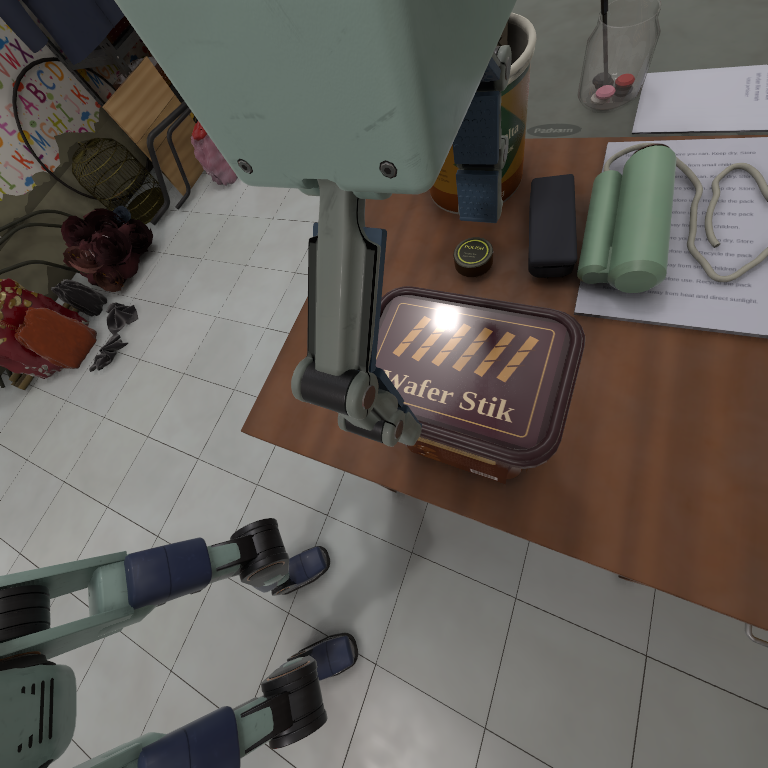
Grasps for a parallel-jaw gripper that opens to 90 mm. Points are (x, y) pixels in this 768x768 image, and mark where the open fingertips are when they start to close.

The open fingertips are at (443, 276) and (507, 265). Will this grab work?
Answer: Yes

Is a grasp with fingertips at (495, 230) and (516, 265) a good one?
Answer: No

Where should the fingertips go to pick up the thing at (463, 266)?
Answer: [[447, 264], [500, 256]]

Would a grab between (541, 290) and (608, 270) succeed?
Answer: No

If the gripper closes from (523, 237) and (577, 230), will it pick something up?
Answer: Yes

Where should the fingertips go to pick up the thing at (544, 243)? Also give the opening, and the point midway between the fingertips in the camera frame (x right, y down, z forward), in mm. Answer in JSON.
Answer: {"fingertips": [[524, 235], [577, 230]], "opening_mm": 66, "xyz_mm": [227, -206, 501]}

